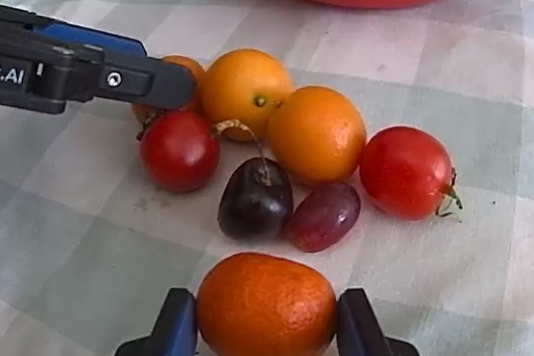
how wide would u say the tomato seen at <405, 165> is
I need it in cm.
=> Approx. 3.2 centimetres.
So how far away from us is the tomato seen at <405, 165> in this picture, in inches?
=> Approx. 5.9 inches.
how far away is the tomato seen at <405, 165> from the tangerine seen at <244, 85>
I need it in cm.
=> Approx. 6.9 centimetres.
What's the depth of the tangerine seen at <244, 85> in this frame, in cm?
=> Approx. 17.9 centimetres.
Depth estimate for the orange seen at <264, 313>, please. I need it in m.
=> Approx. 0.109 metres.
